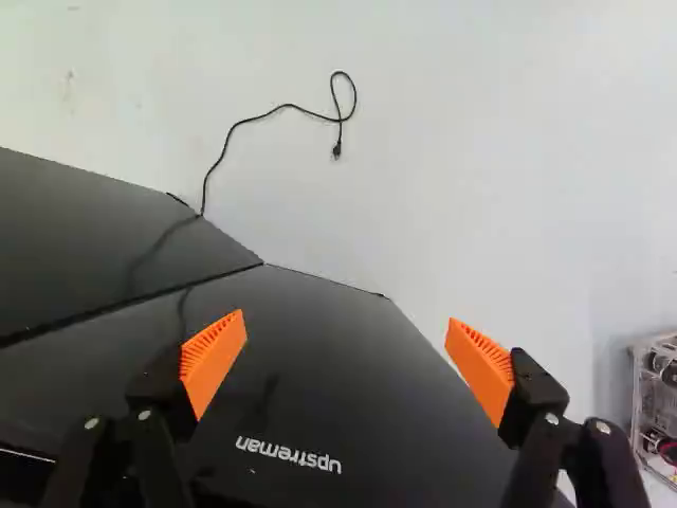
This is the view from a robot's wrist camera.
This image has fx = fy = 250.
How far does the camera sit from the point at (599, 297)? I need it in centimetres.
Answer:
Somewhere near 99.4 cm.
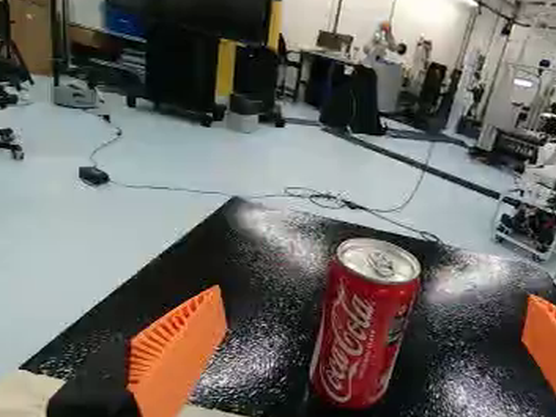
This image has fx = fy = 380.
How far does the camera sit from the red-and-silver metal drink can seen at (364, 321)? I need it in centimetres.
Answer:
Somewhere near 25.0 cm.
